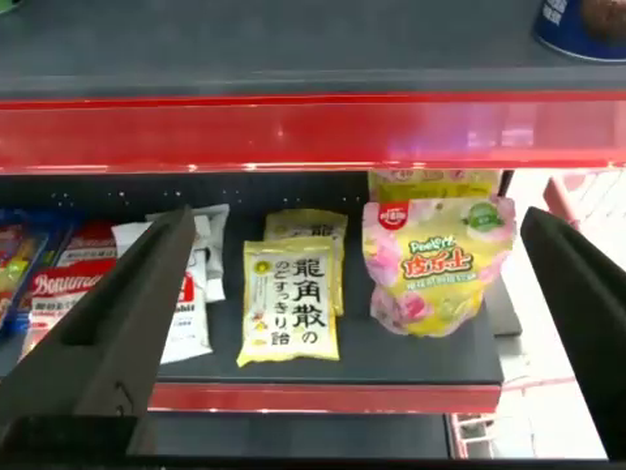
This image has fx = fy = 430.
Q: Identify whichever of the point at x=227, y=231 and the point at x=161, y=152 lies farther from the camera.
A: The point at x=227, y=231, it's more distant.
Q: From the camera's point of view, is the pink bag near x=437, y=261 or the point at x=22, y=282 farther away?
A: The point at x=22, y=282 is deeper.
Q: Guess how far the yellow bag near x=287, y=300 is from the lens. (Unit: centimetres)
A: Roughly 58.4 cm from the viewpoint.
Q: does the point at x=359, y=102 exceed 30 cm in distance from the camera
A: no
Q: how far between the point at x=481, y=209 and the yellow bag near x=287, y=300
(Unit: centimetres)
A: I'd say 27.6 cm.
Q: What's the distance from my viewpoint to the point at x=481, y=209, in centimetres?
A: The depth is 47.0 cm.
